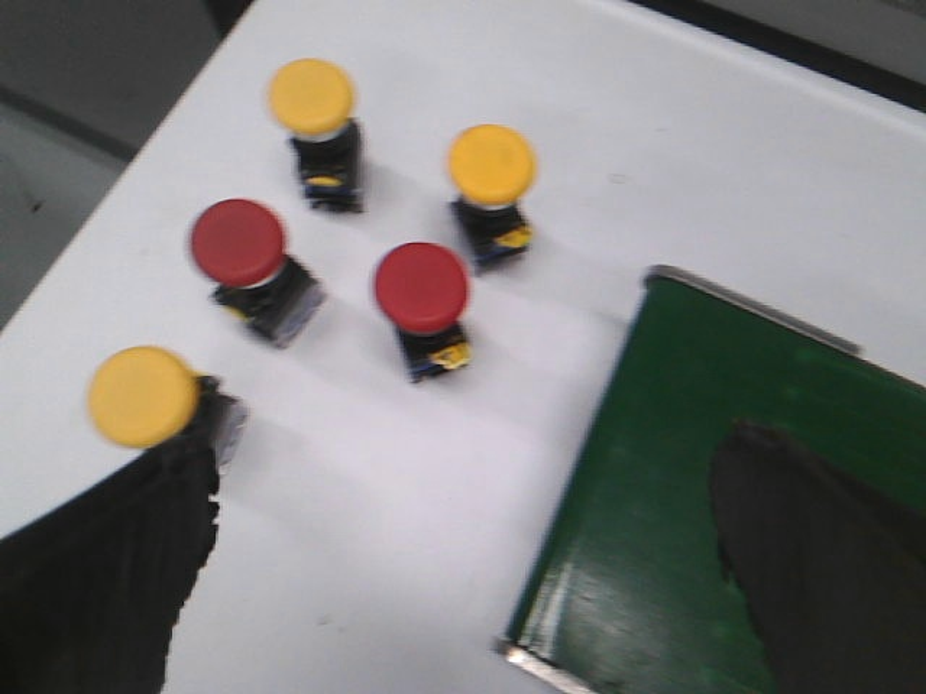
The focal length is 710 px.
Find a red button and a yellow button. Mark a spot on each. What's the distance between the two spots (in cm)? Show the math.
Red button: at (239, 237), depth ≈ 27.7 cm
Yellow button: at (142, 398), depth ≈ 25.2 cm
Gap across the image ≈ 6.5 cm
Depth gap = 27.7 − 25.2 = 2.5 cm
Distance = √(gap across the image² + depth gap²) = √(6.5² + 2.5²) = 7.0 cm
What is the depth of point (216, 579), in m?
0.301
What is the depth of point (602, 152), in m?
0.383
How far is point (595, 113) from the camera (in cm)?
39.3
